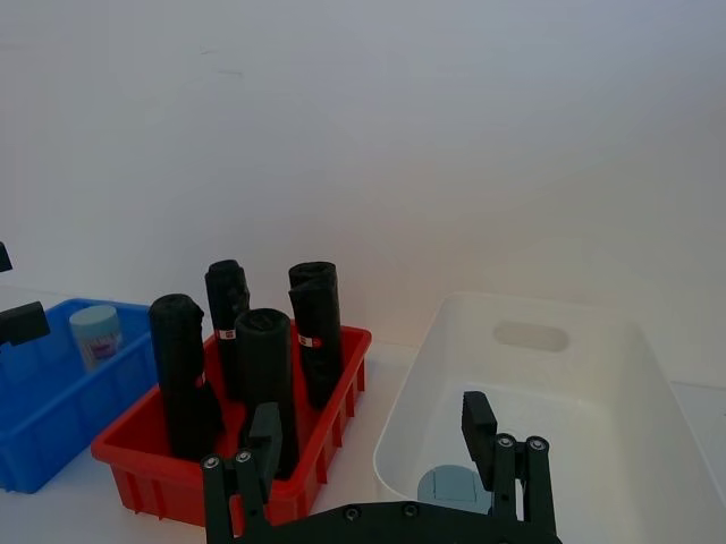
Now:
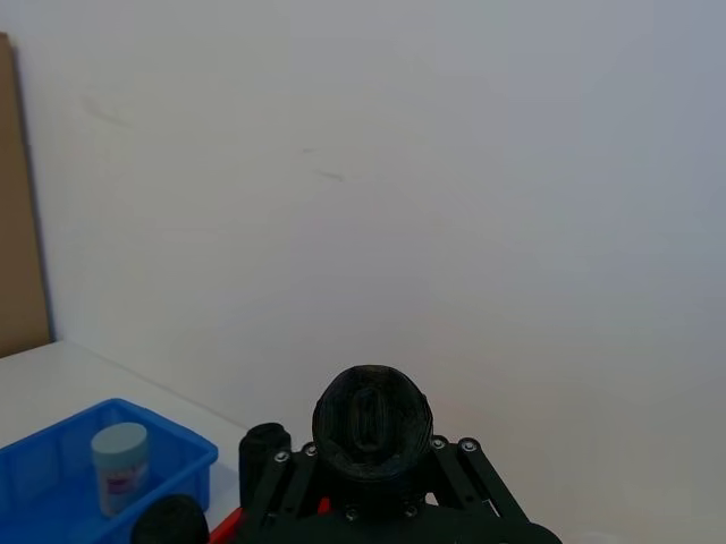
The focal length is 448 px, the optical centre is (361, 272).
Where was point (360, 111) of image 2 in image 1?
[246, 13]
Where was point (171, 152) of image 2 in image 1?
[72, 72]
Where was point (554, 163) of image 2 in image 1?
[398, 37]
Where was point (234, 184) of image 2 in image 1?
[143, 93]
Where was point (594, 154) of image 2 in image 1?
[424, 27]
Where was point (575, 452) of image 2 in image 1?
[444, 250]
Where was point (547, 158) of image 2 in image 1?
[393, 33]
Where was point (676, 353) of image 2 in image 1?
[493, 161]
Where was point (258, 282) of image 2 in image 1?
[181, 179]
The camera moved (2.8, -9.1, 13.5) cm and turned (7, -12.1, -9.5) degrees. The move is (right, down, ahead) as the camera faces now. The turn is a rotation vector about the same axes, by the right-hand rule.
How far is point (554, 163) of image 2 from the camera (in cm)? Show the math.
Match in image 1: (398, 37)
Lens distortion: small
With the camera's turn undone = (398, 37) rotated by (-7, 12.1, 9.5) degrees = (526, 110)
Parallax in y = 110 - 163 = -53 px
Pixels from centre = 110 - 272 = -162 px
Depth = (focal length · move down - pixels from centre · move ahead) / parallax = (448 · (-9.1) - (-162) · 13.5) / (-53) = (-4076.8 - (-2187)) / (-53) = -1889.8 / (-53) = 35.7 cm
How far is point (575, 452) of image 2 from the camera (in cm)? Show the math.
Match in image 1: (444, 250)
Lens distortion: small
With the camera's turn undone = (444, 250) rotated by (-7, 12.1, 9.5) degrees = (546, 328)
Parallax in y = 328 - 452 = -124 px
Pixels from centre = 328 - 272 = 56 px
Depth = (focal length · move down - pixels from centre · move ahead) / parallax = (448 · (-9.1) - 56 · 13.5) / (-124) = (-4076.8 - 756) / (-124) = -4832.8 / (-124) = 39.0 cm
